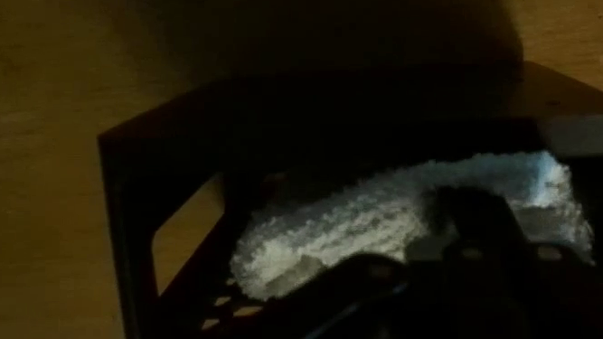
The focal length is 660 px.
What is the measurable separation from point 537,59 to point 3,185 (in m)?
0.252

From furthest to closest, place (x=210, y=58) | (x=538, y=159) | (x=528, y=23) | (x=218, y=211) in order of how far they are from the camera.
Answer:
1. (x=218, y=211)
2. (x=210, y=58)
3. (x=528, y=23)
4. (x=538, y=159)

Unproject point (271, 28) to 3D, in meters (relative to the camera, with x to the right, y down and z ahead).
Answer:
(-0.013, -0.061, 0.287)

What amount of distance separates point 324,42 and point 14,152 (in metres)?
0.154

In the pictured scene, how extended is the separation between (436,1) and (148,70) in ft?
0.427

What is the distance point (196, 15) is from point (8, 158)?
11.3 cm

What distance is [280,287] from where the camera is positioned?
18.5cm

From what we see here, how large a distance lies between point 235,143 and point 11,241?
20.7cm

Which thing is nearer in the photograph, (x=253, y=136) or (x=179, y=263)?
(x=253, y=136)

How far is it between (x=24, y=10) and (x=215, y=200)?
11.9 cm

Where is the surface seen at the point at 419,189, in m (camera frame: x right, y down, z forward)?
(0.030, 0.005, 0.166)

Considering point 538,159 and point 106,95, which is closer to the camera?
point 538,159

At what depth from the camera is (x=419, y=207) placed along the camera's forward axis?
0.547 feet

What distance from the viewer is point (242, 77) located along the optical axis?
0.295 m

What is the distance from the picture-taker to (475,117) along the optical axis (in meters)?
0.162

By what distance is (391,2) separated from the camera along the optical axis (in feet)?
0.910

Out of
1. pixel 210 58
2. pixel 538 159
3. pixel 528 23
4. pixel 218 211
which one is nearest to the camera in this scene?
pixel 538 159

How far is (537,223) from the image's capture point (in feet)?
0.513

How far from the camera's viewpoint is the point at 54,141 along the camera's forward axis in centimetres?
31.5

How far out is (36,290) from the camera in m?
0.338

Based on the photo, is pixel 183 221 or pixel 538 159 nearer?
pixel 538 159

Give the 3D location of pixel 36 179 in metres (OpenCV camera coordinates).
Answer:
(-0.123, 0.004, 0.322)

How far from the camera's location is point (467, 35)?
0.277 metres
